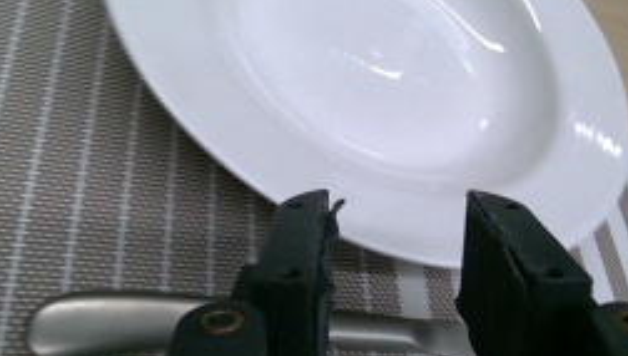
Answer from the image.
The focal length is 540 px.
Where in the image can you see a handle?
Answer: (x=80, y=324)
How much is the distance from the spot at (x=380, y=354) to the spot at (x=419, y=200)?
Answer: Around 5.1 cm.
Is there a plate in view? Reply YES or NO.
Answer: YES.
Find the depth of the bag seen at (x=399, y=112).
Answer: Not in frame.
